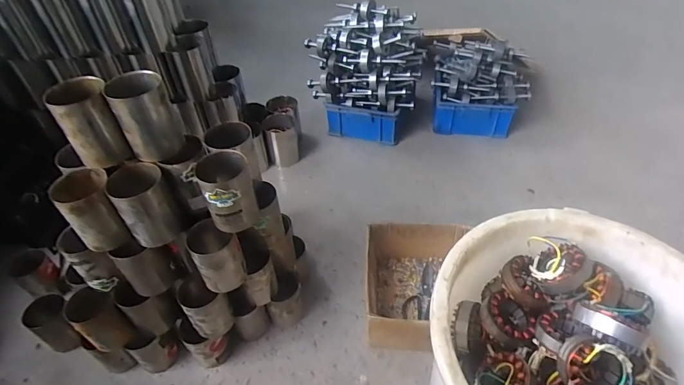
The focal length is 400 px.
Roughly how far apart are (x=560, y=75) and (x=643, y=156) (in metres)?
0.656

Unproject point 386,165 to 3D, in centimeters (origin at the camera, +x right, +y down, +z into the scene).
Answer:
(15.6, -9.5, 140.8)

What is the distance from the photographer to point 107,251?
745 mm

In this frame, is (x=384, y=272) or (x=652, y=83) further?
(x=652, y=83)

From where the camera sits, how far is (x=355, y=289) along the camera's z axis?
1.156 m

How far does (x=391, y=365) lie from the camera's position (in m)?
0.944

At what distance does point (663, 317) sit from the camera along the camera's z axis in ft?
2.019

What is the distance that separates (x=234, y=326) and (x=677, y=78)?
7.385 ft

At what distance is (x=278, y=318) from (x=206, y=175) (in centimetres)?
44.8

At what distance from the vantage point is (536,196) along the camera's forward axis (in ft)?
4.329

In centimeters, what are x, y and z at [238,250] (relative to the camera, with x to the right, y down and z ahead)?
(-20.5, 11.4, 78.3)

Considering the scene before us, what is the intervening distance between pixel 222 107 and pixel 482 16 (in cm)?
192.3

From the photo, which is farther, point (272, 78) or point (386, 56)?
point (272, 78)

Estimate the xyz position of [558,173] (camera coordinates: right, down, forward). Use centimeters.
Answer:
(76.2, -6.7, 139.9)

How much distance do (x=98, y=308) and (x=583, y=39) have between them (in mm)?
2563

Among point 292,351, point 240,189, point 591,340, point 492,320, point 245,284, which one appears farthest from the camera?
point 292,351

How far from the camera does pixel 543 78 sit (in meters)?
1.889

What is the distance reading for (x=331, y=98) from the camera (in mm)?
1458

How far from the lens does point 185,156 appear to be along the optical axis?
749 mm

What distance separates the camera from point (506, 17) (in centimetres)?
246.1

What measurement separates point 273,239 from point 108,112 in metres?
0.394

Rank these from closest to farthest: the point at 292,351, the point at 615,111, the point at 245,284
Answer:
the point at 245,284, the point at 292,351, the point at 615,111

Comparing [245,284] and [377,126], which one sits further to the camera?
[377,126]
